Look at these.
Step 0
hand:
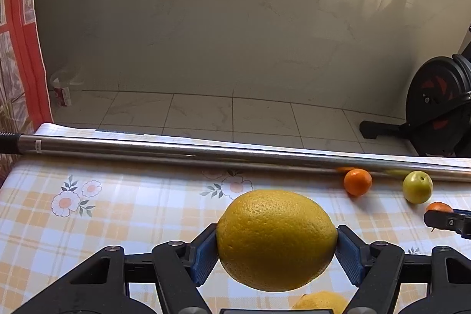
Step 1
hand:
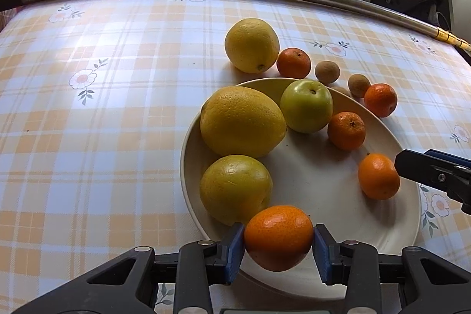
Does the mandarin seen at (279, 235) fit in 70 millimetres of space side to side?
yes
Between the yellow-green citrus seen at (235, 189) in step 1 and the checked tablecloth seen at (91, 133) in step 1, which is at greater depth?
the checked tablecloth
